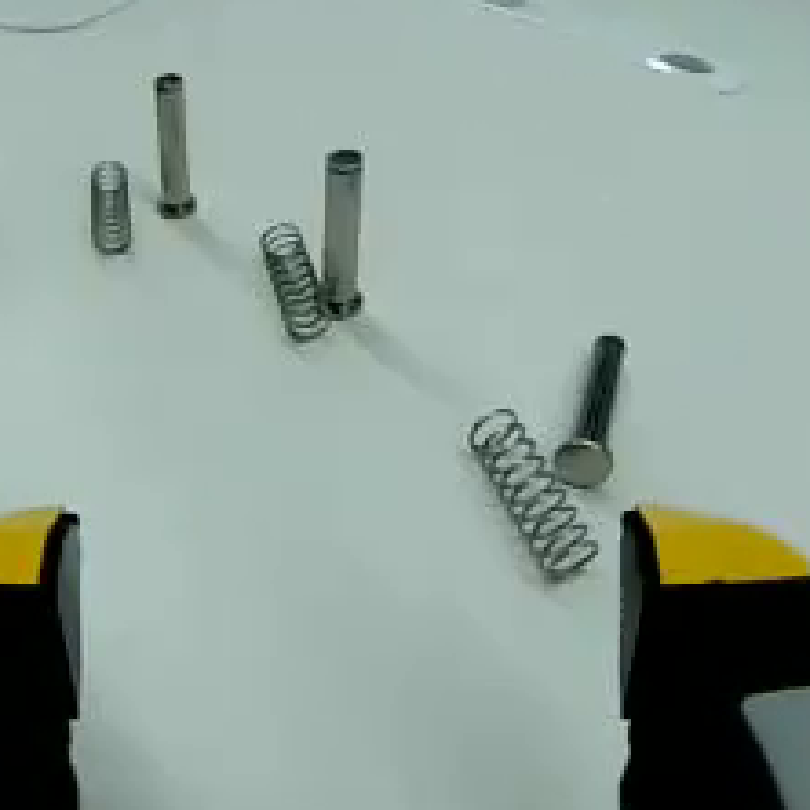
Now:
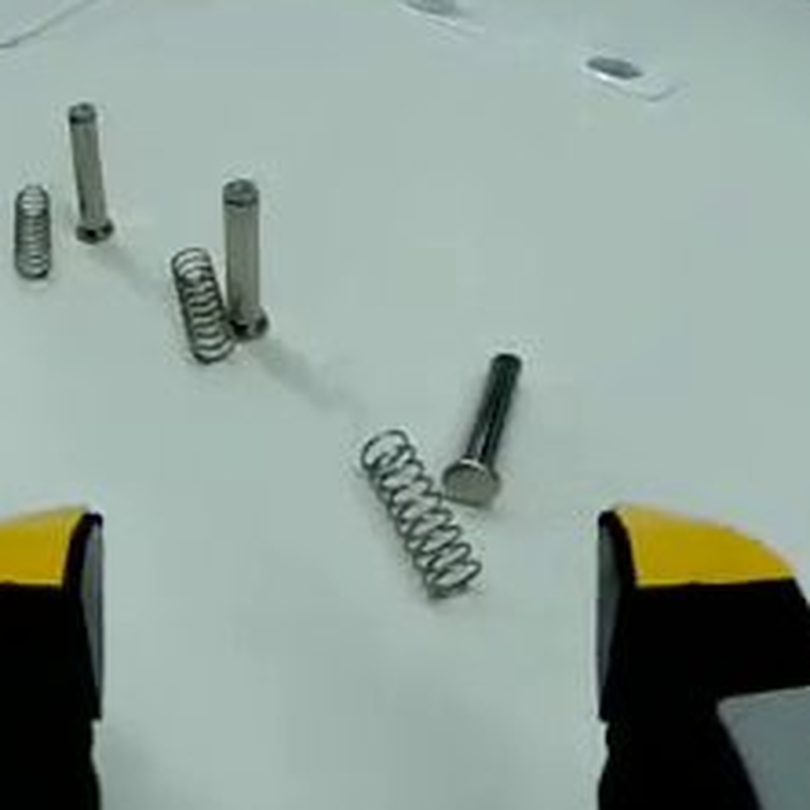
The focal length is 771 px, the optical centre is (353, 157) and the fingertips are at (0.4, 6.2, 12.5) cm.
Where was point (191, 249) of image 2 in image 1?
[281, 225]
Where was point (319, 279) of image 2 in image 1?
[408, 260]
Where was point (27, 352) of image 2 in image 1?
[104, 329]
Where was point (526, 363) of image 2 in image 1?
[627, 345]
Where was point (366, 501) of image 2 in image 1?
[474, 482]
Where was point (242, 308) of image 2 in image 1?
[338, 285]
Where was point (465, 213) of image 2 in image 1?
[550, 198]
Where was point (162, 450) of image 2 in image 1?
[249, 430]
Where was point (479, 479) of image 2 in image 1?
[593, 459]
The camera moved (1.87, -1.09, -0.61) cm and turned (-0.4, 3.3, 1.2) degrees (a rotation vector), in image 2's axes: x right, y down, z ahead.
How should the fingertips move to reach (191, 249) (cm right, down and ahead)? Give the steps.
Same point in image 1: (281, 225)
Lens distortion: small
Corrected for the turn = (281, 225) rotated by (0.4, -3.3, -1.2) degrees = (237, 222)
Parallax in x = 237 − 191 = 46 px
Pixels from centre = 237 − 353 = -116 px
Depth = (focal length × move right − pixels from centre × move ahead) ÷ parallax = (771 × 1.87 − (-116) × (-0.61)) ÷ 46 = (1441.77 − 70.76) ÷ 46 = 1371.01 ÷ 46 = 29.8 cm
Right of the camera ≈ -6.4 cm
Down from the camera ≈ 3.7 cm
Offset = (right, down, depth) − fingertips = (-6.4, 3.7, 29.8) − (0.4, 6.2, 12.5) = (-6.8, -2.5, 17.3) cm
Is that point where the fingertips would close? no
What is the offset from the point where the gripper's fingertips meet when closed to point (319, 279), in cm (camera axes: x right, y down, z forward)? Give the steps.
Same point in image 1: (408, 260)
Lens distortion: small
Corrected for the turn = (408, 260) rotated by (0.4, -3.3, -1.2) degrees = (366, 254)
Parallax in x = 366 − 319 = 47 px
Pixels from centre = 366 − 353 = 13 px
Depth = (focal length × move right − pixels from centre × move ahead) ÷ parallax = (771 × 1.87 − 13 × (-0.61)) ÷ 47 = (1441.77 − (-7.93)) ÷ 47 = 1449.7 ÷ 47 = 30.8 cm
Right of the camera = (x − centre x) × depth ÷ focal length = (319 − 353) × 30.8 ÷ 771 = -1.4 cm
Down from the camera = (y − centre y) × depth ÷ focal length = (279 − 157) × 30.8 ÷ 771 = 4.9 cm
Offset = (right, down, depth) − fingertips = (-1.4, 4.9, 30.8) − (0.4, 6.2, 12.5) = (-1.8, -1.3, 18.3) cm
Is that point where the fingertips would close? no
